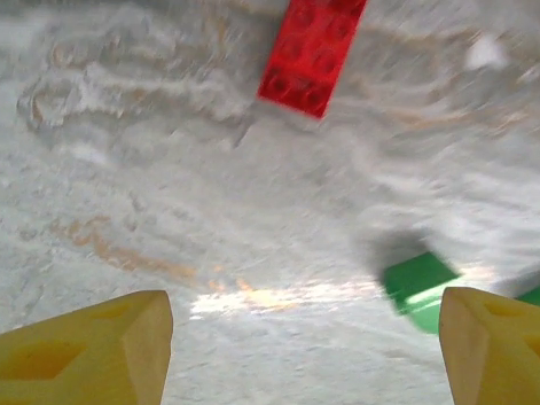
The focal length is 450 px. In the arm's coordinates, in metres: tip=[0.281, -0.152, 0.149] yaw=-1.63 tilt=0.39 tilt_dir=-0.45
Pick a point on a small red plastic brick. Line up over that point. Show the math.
Small red plastic brick: pixel (321, 18)
Spot straight below the gripper: (263, 193)
Offset right in the image ≈ 0.025 m
Offset up in the image ≈ 0.081 m
Image right, in the arm's axes = (cos(yaw), sin(yaw)) = (cos(-1.63), sin(-1.63)) = (-0.059, -0.998)
Image up, in the arm's axes = (-sin(yaw), cos(yaw)) = (0.998, -0.059)
Move = offset right × image right + offset up × image up = 0.025 × (-0.059, -0.998) + 0.081 × (0.998, -0.059) = (0.079, -0.030) m
Target = tip + move = (0.281, -0.152) + (0.079, -0.030) = (0.360, -0.182) m
Distance to move = √(0.079² + (-0.030)²) = 0.085 m
Already lined up (within 0.02 m)? 0.085 ≥ 0.02, so no
